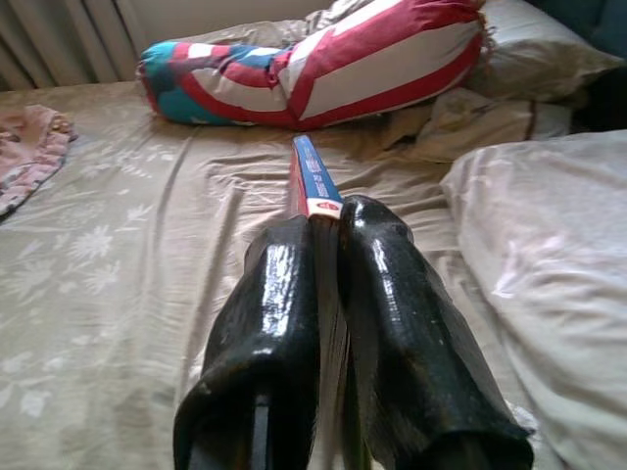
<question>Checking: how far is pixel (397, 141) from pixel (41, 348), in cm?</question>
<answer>That's roughly 73.6 cm.</answer>
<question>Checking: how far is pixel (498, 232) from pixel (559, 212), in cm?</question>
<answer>That's roughly 7.5 cm.</answer>
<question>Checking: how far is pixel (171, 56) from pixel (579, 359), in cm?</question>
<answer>That's roughly 105.5 cm.</answer>
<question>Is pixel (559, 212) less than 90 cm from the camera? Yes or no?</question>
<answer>yes</answer>
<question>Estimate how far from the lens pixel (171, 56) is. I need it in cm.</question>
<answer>Looks like 100.4 cm.</answer>
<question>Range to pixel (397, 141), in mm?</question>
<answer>Depth: 854 mm.</answer>
